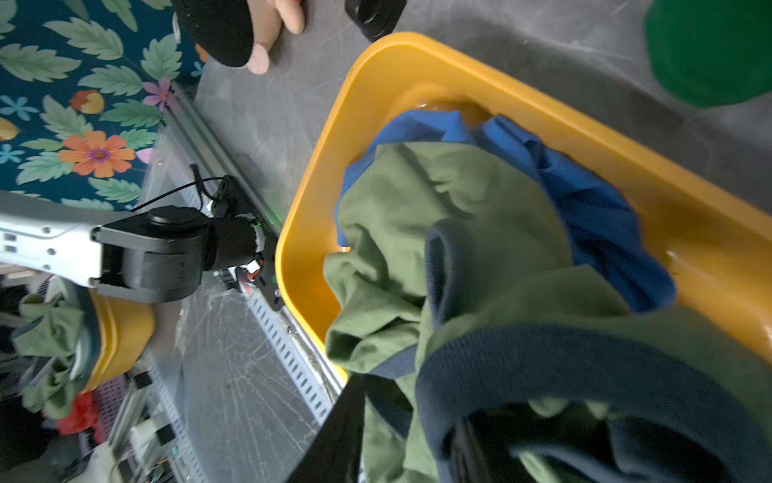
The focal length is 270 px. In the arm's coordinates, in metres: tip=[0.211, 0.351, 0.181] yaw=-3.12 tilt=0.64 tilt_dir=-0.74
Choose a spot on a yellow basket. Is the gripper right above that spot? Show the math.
Yellow basket: at (706, 234)
Going straight down, the gripper lands at: (489, 289)
Gap right in the picture ~ 0.124 m
Gap up in the picture ~ 0.049 m
Picture right, in the arm's axes = (cos(yaw), sin(yaw)) = (cos(-3.12), sin(-3.12)) = (-1.000, -0.022)
Picture up, in the arm's axes = (-sin(yaw), cos(yaw)) = (0.022, -1.000)
Move = gap right * picture right + gap up * picture up = 0.124 * (-1.000, -0.022) + 0.049 * (0.022, -1.000) = (-0.123, -0.052) m
Goal = tip + move = (0.211, 0.351) + (-0.123, -0.052) = (0.088, 0.299) m
Length of the move = sqrt((-0.123)**2 + (-0.052)**2) = 0.134 m
Lined up (within 0.02 m)? 0.134 >= 0.02, so no
